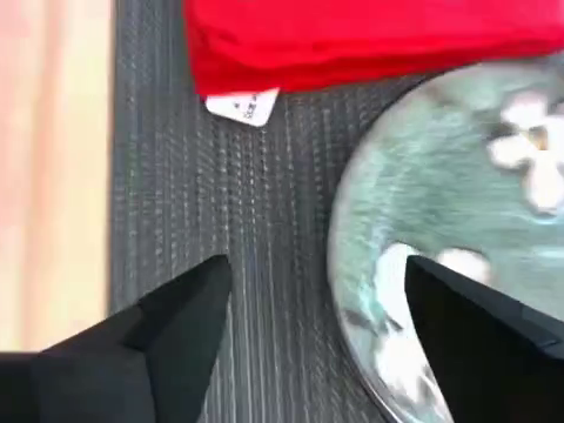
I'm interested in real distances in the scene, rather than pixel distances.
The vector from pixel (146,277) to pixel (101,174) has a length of 6.2 centimeters.
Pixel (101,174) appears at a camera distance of 21.0 centimeters.
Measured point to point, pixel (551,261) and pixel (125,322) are 22.8 centimeters apart.
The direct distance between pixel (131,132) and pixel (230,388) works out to 14.8 centimeters.
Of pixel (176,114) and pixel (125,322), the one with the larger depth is pixel (176,114).
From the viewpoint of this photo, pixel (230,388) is 19.4 centimeters away.
